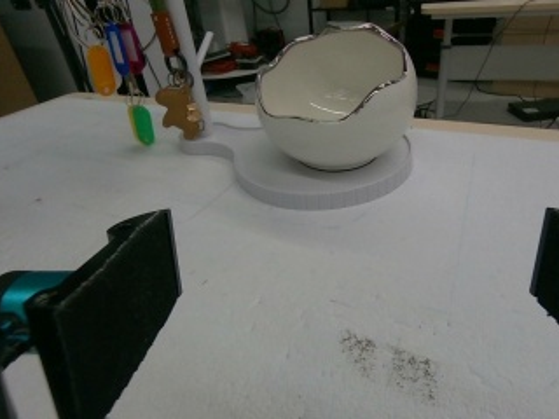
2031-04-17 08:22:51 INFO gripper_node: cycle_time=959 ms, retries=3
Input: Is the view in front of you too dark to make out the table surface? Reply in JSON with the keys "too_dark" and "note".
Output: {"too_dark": false, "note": "The light is a little dim, but the white table surface is easy to make out."}
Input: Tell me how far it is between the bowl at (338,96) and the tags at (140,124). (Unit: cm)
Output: 22.3 cm
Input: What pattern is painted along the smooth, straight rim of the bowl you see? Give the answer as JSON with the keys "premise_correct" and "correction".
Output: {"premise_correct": false, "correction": "The rim is not straight; it is wavy and jagged, with a plain silvery edge."}
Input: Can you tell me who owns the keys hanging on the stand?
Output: I can't tell from the photo who owns them.
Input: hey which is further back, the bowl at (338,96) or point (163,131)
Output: point (163,131)
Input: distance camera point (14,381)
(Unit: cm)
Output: 20.9 cm
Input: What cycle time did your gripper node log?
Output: 959 ms
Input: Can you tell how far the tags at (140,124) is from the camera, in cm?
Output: 43.5 cm
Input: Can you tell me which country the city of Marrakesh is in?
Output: Marrakesh is in Morocco.
